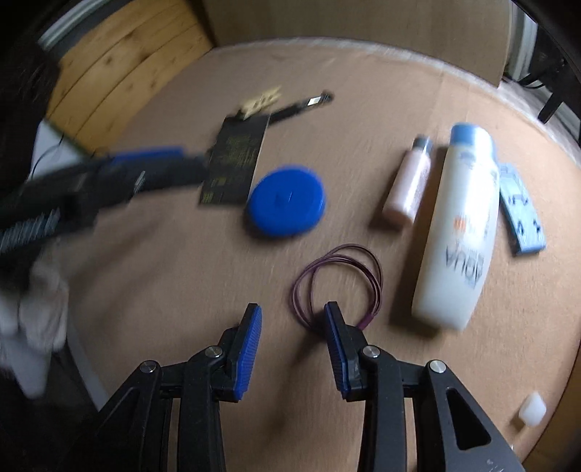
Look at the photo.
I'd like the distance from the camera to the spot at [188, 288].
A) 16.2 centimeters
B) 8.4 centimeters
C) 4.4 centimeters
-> A
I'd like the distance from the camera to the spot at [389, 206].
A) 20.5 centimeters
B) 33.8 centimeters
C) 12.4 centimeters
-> C
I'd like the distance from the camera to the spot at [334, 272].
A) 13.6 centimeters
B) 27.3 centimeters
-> A
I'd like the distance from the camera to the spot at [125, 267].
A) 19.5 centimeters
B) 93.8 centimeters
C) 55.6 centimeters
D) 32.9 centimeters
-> A
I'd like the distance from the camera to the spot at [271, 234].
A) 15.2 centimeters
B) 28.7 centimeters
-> A
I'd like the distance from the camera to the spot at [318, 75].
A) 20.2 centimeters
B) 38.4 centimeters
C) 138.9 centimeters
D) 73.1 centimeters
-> A
